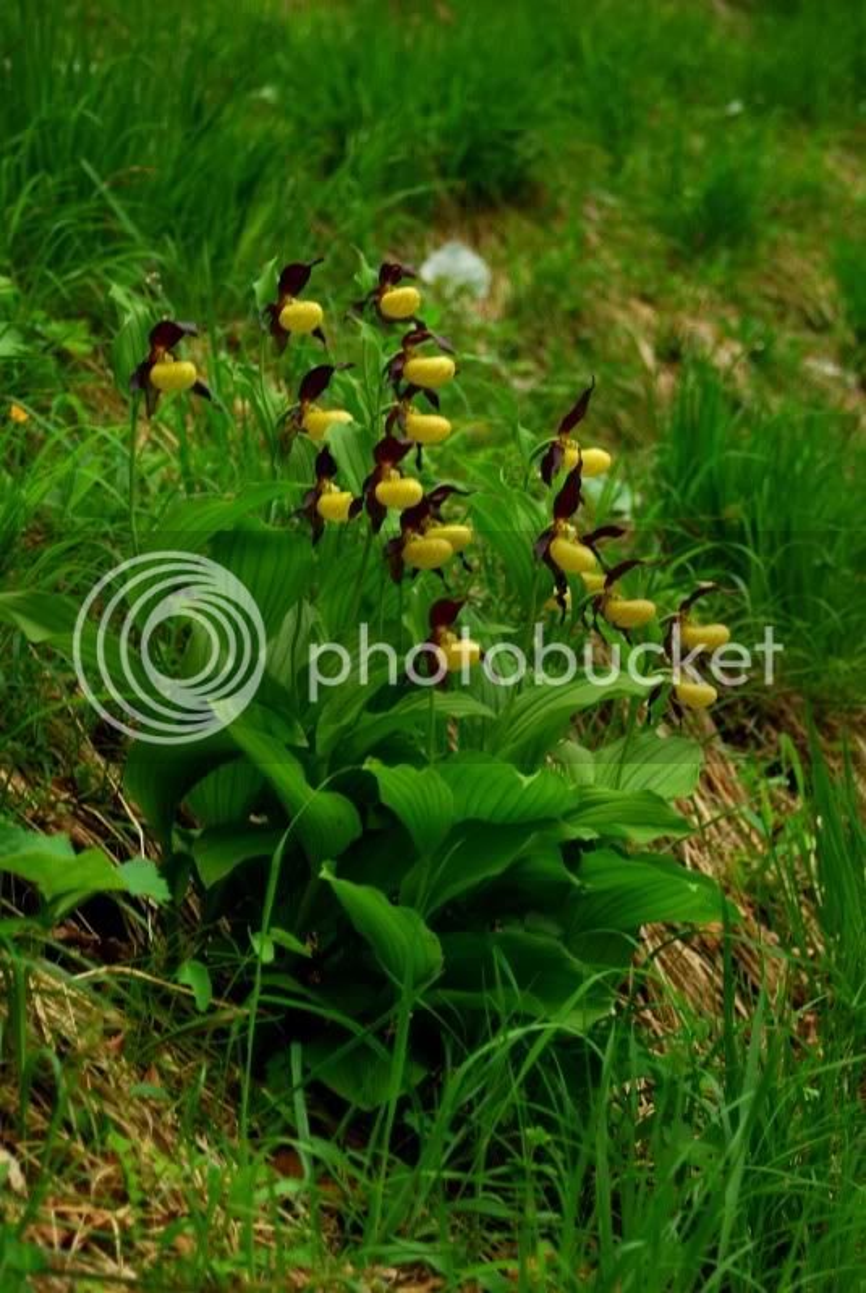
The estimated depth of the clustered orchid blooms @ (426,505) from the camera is 1.28 m.
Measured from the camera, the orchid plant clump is 1.39 m away.
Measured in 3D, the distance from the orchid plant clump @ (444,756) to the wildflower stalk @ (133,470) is 0.25 m.
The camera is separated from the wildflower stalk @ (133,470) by 1.33 m.
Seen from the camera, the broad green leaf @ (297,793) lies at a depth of 1.29 m.
